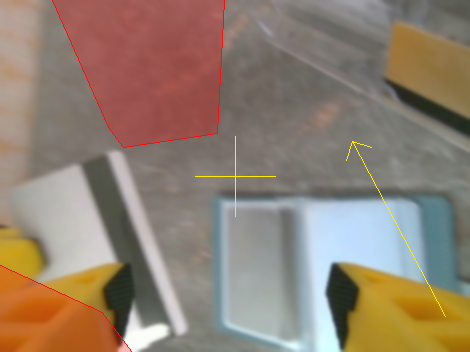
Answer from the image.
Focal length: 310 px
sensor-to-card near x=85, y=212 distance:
133 mm
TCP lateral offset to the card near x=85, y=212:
63 mm to the left
